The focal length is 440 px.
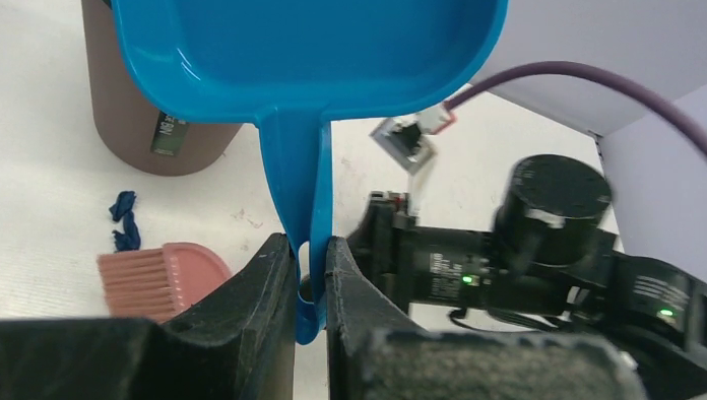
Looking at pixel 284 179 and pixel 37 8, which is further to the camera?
pixel 37 8

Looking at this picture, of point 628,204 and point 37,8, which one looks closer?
point 37,8

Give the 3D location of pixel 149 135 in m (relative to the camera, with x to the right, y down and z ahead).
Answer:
(-0.193, -0.061, 0.402)

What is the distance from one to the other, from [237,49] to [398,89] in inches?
2.11

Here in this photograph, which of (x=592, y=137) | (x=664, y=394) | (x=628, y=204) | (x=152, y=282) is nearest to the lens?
(x=664, y=394)

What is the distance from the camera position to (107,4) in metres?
0.27

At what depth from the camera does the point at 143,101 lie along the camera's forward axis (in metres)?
0.35

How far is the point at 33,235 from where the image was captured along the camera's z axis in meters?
0.40

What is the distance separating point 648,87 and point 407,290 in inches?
34.10

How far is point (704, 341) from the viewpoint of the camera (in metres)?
0.27

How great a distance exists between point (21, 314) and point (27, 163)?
0.15 m

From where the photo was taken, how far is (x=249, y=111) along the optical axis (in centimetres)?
13.1

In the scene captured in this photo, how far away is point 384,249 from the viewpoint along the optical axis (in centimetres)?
30.0

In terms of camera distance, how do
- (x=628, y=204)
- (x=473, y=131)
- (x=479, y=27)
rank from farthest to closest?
1. (x=628, y=204)
2. (x=473, y=131)
3. (x=479, y=27)

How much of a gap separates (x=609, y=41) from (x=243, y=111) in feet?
2.81

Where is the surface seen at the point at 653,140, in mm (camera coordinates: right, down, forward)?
(631, -126, 958)

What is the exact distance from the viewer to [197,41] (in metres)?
0.14

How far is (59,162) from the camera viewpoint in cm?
43.9

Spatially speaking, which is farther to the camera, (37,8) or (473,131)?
(473,131)

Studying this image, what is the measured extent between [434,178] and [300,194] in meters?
0.59

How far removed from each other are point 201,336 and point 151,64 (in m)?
0.10

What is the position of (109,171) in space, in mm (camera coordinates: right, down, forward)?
(-267, -32, 461)

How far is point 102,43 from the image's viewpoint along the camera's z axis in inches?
12.56
